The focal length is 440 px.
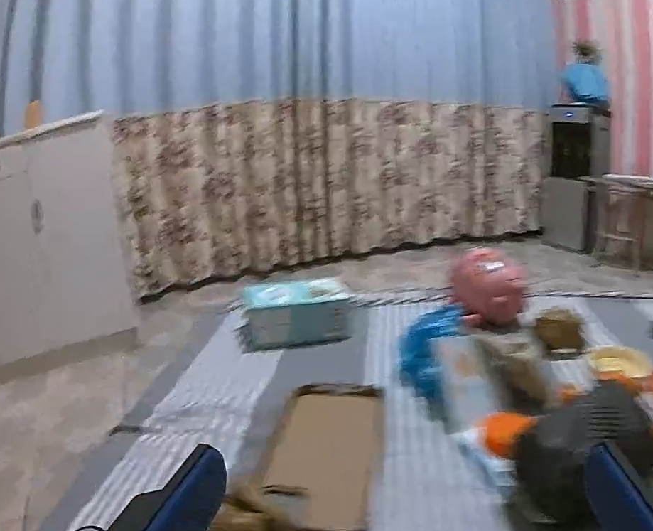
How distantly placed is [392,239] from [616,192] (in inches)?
59.03

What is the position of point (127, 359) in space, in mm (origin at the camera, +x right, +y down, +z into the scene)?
(-786, 333, 1562)

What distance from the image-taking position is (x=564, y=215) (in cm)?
269.1

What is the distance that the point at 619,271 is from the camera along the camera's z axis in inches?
86.50

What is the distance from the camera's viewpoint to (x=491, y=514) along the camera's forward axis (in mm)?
204

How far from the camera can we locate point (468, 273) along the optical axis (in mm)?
462

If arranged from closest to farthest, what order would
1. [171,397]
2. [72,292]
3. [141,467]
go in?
1. [141,467]
2. [171,397]
3. [72,292]

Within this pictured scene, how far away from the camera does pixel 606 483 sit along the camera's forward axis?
0.078m

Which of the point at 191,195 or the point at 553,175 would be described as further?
the point at 553,175

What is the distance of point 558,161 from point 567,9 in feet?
4.242

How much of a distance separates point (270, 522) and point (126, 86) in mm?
2268

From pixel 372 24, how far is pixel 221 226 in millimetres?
1444

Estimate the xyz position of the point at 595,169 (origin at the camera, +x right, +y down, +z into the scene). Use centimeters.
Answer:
(172.6, -69.5, 246.7)

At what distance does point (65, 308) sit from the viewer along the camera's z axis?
150.4 centimetres

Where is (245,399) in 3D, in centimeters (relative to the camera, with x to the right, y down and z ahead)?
(-6.8, 10.6, 34.3)

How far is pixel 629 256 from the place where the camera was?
228.1 cm

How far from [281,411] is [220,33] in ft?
7.354

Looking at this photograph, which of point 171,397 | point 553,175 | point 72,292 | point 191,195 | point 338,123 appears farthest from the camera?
point 553,175

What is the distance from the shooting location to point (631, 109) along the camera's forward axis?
230.3cm

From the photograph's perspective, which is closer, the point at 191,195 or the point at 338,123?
the point at 191,195

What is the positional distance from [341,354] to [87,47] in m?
2.227

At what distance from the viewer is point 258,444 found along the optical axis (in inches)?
11.18

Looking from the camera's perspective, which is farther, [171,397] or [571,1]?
[571,1]
